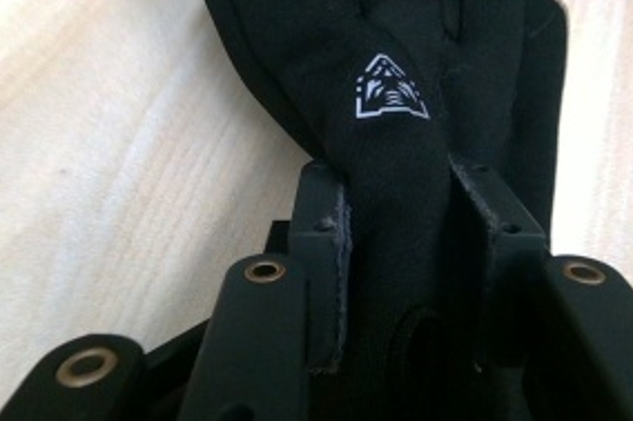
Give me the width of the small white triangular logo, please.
1.2 centimetres
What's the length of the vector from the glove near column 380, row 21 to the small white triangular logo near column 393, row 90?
2.6 centimetres
